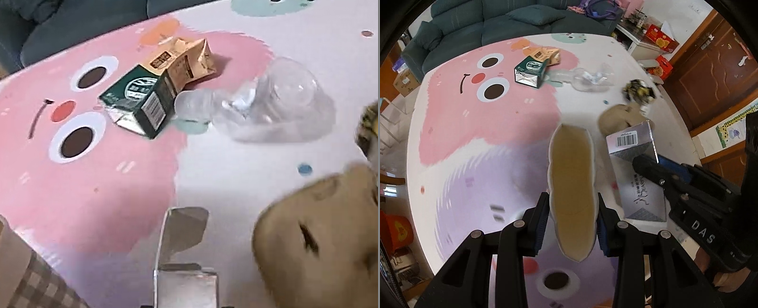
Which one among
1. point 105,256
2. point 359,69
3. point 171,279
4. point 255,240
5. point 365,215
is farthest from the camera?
point 359,69

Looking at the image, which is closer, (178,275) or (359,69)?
(178,275)

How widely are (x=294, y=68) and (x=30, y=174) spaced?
0.270 metres

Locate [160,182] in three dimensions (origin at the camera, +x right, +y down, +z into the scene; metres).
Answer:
(-0.023, 0.022, 0.274)

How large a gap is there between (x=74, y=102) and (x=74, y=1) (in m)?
1.372

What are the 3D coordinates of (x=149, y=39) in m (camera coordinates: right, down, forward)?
(-0.050, -0.148, 0.431)

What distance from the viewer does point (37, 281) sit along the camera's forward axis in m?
0.127

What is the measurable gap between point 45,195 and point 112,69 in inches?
7.03

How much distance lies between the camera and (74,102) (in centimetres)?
39.2

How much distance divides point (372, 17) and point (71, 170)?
1.203ft

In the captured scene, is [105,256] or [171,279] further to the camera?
[105,256]

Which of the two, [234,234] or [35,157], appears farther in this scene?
[35,157]

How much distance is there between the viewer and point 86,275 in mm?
238

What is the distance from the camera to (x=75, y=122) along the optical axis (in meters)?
0.365

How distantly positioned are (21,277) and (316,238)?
13.9cm

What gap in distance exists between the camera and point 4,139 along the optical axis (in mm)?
402

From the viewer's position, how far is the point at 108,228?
0.853 feet

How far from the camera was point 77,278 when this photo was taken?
9.42 inches

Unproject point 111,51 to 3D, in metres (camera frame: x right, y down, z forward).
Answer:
(-0.101, -0.139, 0.444)

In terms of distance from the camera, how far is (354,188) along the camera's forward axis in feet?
0.570

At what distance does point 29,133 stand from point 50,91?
0.075 metres

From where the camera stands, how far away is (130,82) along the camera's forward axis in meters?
0.315

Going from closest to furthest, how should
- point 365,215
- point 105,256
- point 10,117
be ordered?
point 365,215 < point 105,256 < point 10,117
